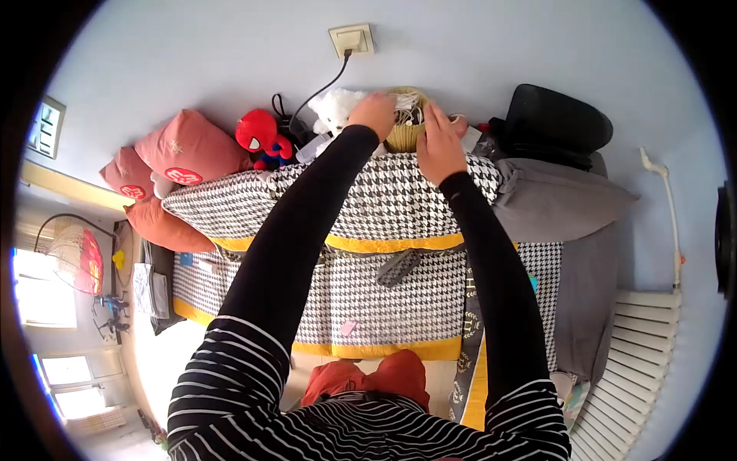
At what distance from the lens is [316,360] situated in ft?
4.468

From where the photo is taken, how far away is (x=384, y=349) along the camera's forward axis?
3.063ft

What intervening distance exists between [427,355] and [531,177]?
835 millimetres

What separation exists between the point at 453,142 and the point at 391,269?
692 millimetres

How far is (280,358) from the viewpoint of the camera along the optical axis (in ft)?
0.673

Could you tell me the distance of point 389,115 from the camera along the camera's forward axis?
38.8 centimetres

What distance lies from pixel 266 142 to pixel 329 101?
23.5 cm

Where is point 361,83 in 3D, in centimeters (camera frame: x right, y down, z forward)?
(-3.1, -40.1, 50.8)

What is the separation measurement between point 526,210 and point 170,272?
1.901 metres

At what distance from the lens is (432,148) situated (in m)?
0.374

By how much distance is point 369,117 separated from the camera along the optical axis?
1.211 feet

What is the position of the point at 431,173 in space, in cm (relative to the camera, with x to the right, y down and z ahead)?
(9.9, -11.3, 38.3)

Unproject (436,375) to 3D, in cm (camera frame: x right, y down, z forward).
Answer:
(39.7, 86.4, 128.1)

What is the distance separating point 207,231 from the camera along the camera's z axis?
0.822 metres

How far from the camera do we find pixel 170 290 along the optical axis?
1126mm

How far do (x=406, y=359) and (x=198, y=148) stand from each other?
1.031m

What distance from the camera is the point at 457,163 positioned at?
363 millimetres

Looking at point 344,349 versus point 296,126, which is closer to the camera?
point 296,126

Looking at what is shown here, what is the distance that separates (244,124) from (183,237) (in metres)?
0.830
